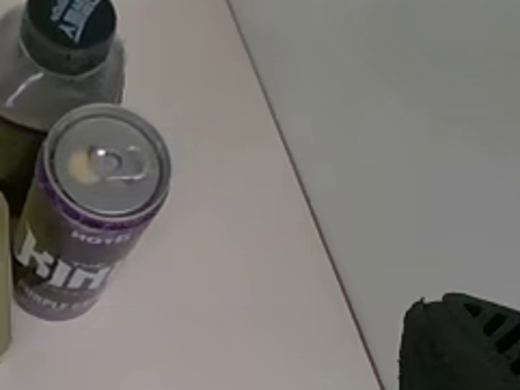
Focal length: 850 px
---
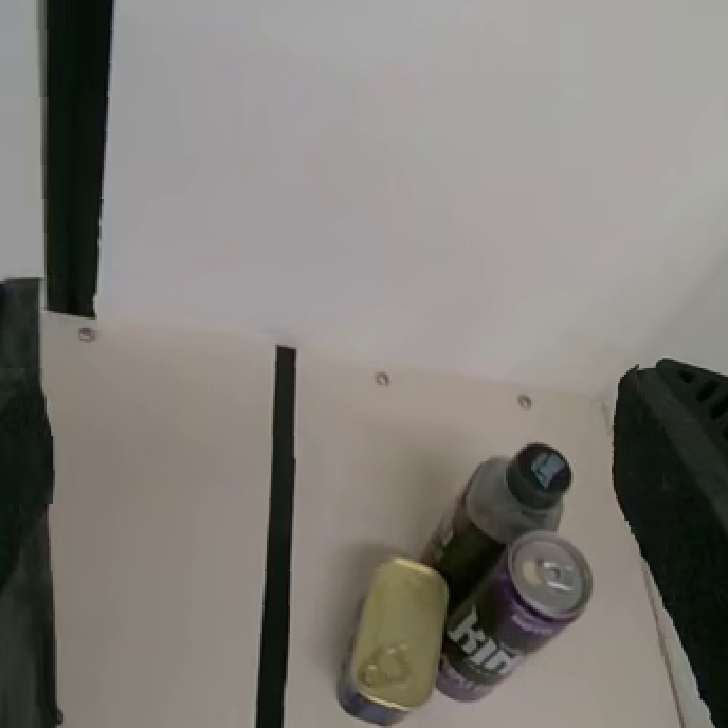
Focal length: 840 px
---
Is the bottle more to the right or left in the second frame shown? Right
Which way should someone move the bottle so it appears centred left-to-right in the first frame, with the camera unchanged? Right
